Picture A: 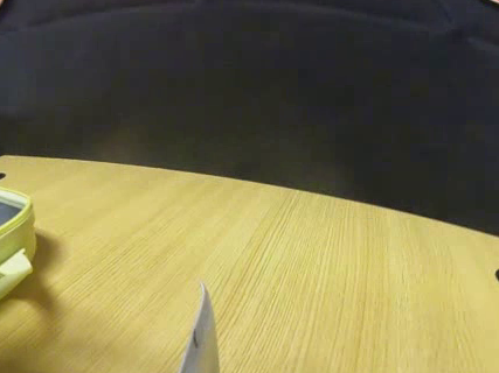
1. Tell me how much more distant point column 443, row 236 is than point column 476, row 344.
roughly 19.2cm
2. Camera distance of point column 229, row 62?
roughly 47.7cm
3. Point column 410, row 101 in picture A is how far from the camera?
roughly 42.8cm
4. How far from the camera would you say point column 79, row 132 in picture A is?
roughly 61.1cm
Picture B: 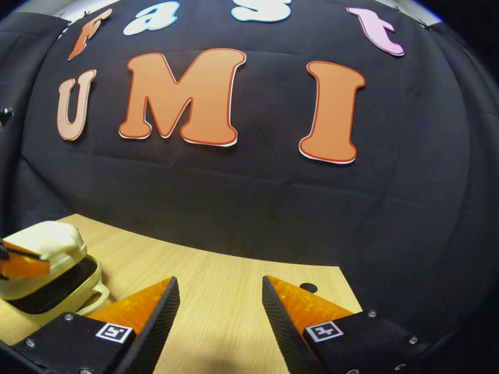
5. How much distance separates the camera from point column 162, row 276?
roughly 44.5cm
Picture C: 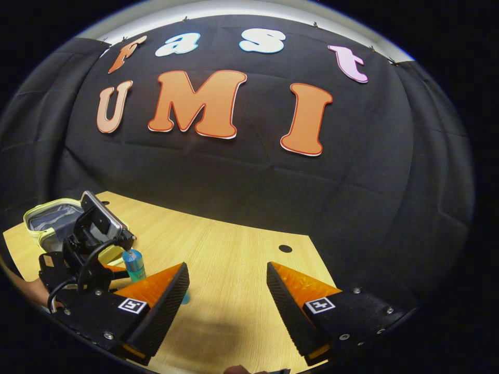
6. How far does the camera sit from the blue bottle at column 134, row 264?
roughly 20.4cm
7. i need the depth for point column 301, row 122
roughly 51.6cm
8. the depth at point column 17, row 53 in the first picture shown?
roughly 55.2cm
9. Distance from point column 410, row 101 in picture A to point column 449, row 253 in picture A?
roughly 21.2cm
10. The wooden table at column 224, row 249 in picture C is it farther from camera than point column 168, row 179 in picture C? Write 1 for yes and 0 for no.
0
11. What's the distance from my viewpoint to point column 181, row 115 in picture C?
roughly 51.8cm
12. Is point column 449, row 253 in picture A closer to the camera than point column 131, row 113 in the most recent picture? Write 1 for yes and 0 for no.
1
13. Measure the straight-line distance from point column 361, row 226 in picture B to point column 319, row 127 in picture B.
roughly 33.2cm
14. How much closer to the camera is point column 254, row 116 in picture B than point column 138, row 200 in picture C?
19.6cm
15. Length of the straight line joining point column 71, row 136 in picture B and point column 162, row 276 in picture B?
roughly 64.4cm
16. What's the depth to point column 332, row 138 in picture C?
roughly 52.8cm
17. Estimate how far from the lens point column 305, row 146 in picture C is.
roughly 54.2cm
